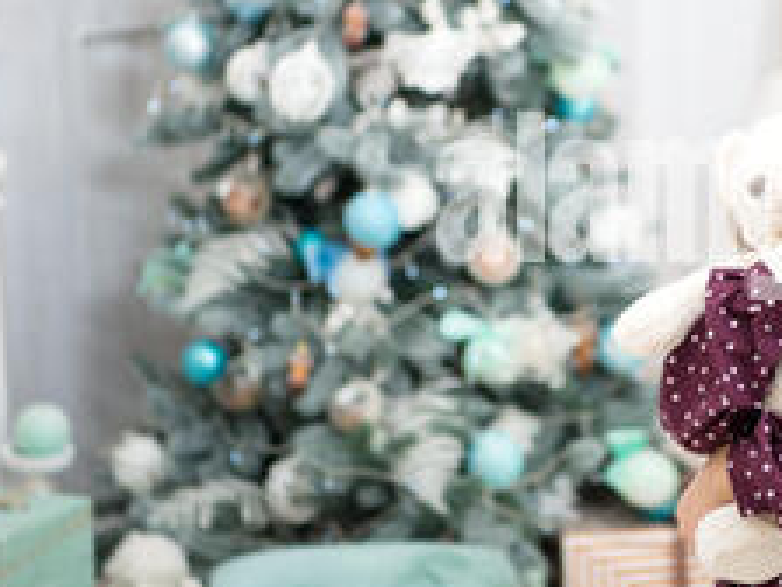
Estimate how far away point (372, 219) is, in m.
3.209
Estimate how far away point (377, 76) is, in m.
3.291
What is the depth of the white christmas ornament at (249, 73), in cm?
323.4
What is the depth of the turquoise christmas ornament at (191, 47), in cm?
331.4
